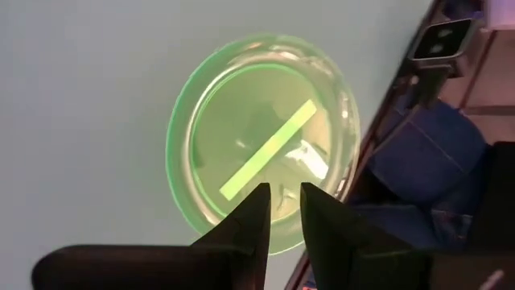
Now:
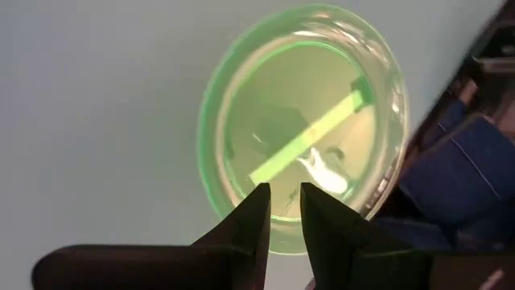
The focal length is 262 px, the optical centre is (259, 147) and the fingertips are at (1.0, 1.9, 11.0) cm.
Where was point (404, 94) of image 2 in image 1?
[351, 99]
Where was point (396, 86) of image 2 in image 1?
[342, 93]
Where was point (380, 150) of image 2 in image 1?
[337, 152]
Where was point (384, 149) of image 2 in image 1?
[340, 152]
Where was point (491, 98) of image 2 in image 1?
[428, 91]
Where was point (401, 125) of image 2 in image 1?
[352, 129]
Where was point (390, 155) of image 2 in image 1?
[345, 158]
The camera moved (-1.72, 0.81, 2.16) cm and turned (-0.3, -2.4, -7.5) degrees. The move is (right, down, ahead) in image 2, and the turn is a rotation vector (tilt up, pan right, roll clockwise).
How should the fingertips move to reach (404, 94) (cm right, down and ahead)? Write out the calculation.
Match in image 1: (351, 99)
Lens distortion: small
Without the rotation = (351, 99) rotated by (0.3, 2.4, 7.5) degrees = (369, 110)
Disparity in x = 369 - 404 = -35 px
Pixels from centre = 369 - 259 = 110 px
Depth = (focal length * move right - pixels from centre * move ahead) / disparity = (262 * (-1.72) - 110 * 2.16) / (-35) = (-450.64 - 237.6) / (-35) = -688.24 / (-35) = 19.7 cm
Right of the camera = (x - centre x) * depth / focal length = (404 - 259) * 19.7 / 262 = 10.9 cm
Down from the camera = (y - centre y) * depth / focal length = (94 - 147) * 19.7 / 262 = -4.0 cm
Offset = (right, down, depth) - fingertips = (10.9, -4.0, 19.7) - (1.0, 1.9, 11.0) = (9.9, -5.9, 8.7) cm
Would the fingertips close on that exact spot? no
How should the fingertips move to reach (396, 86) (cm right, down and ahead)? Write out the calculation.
Match in image 1: (342, 93)
Lens distortion: small
Without the rotation = (342, 93) rotated by (0.3, 2.4, 7.5) degrees = (361, 103)
Disparity in x = 361 - 396 = -35 px
Pixels from centre = 361 - 259 = 102 px
Depth = (focal length * move right - pixels from centre * move ahead) / disparity = (262 * (-1.72) - 102 * 2.16) / (-35) = (-450.64 - 220.32) / (-35) = -670.96 / (-35) = 19.2 cm
Right of the camera = (x - centre x) * depth / focal length = (396 - 259) * 19.2 / 262 = 10.0 cm
Down from the camera = (y - centre y) * depth / focal length = (86 - 147) * 19.2 / 262 = -4.5 cm
Offset = (right, down, depth) - fingertips = (10.0, -4.5, 19.2) - (1.0, 1.9, 11.0) = (9.0, -6.4, 8.2) cm
Would the fingertips close on that exact spot? no
